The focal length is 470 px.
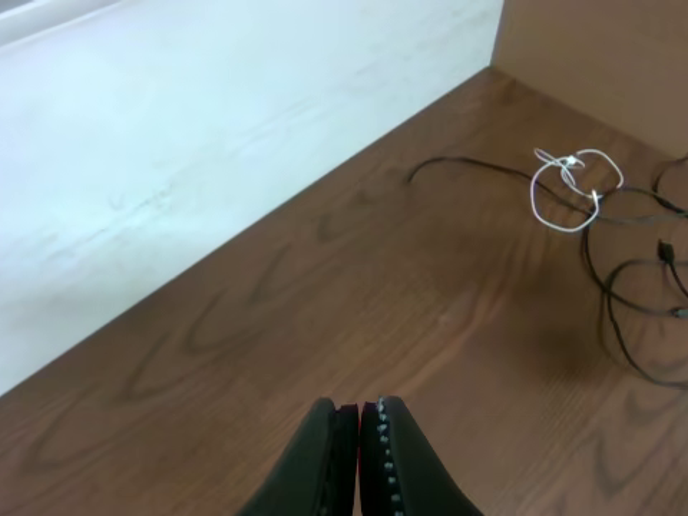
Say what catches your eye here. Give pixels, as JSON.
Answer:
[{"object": "cables", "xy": [596, 201]}]

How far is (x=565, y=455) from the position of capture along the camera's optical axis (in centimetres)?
51.2

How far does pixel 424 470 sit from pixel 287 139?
2.086 feet

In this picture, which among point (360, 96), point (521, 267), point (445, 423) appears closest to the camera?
point (445, 423)

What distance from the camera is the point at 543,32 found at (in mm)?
836

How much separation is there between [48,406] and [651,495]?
0.69m

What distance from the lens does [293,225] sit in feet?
2.34

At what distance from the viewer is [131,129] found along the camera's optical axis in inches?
19.04

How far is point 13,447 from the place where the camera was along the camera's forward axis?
530mm

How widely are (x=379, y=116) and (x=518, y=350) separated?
443 mm

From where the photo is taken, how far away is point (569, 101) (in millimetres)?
879

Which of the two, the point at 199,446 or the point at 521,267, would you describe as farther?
the point at 521,267

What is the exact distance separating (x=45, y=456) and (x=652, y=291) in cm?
79.3

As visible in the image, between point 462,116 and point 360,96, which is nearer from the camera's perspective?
point 360,96

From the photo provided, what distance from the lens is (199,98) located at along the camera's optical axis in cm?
52.1

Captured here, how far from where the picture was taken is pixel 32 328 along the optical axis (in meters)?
0.54

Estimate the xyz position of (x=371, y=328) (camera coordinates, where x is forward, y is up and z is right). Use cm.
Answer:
(61.0, -9.3, 3.7)

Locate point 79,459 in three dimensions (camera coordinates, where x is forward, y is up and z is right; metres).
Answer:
(0.521, -0.223, -0.293)
